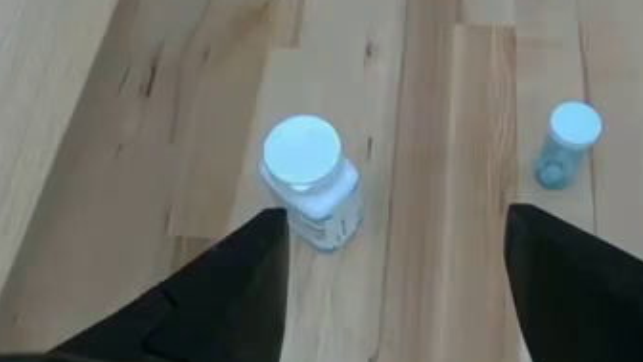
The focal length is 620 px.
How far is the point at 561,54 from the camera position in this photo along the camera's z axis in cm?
41.6

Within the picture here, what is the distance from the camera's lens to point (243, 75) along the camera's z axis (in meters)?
0.436

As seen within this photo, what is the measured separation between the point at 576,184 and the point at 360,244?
0.137m

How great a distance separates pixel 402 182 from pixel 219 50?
0.169 m

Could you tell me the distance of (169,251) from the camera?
1.258 ft

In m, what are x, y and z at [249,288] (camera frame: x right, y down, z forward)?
(-0.009, 0.013, 0.078)

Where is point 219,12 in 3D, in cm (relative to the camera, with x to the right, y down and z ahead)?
(-7.8, -12.8, 46.4)

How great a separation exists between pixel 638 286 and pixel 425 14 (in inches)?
15.53

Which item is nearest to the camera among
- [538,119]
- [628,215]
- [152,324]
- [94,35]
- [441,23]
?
[152,324]

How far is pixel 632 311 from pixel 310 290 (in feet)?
0.989

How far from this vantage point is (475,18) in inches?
17.18

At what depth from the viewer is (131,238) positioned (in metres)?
0.389

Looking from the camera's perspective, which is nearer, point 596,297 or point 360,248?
point 596,297

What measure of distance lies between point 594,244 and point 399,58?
353 mm

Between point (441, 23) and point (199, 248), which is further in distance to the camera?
point (441, 23)

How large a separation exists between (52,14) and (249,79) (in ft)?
0.558

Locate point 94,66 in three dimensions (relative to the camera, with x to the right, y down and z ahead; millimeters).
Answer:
(-98, -50, 266)

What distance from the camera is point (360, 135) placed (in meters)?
0.405

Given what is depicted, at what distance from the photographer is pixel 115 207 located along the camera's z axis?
15.74 inches

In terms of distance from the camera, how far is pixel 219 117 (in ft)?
1.386

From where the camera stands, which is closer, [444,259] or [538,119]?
[444,259]

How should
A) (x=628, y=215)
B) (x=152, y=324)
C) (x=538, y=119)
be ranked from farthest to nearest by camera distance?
(x=538, y=119), (x=628, y=215), (x=152, y=324)

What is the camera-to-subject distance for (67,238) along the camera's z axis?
1.291ft
